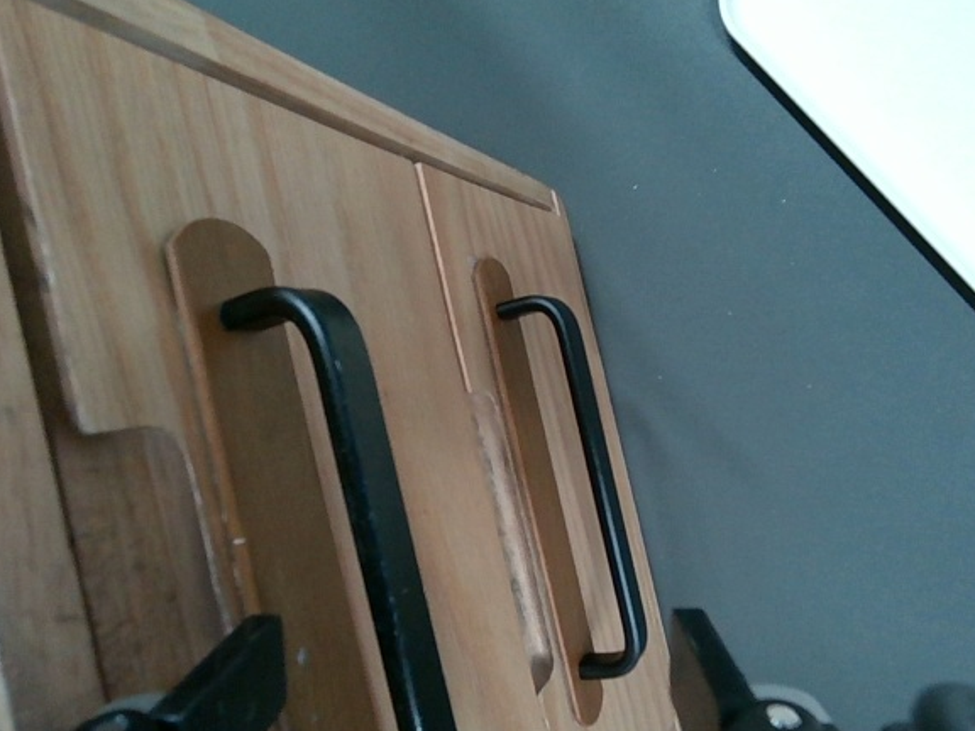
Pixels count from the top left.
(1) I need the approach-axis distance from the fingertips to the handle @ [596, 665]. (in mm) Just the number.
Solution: 115
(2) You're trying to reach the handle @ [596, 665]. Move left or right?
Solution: right
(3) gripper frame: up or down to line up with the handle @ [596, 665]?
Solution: down
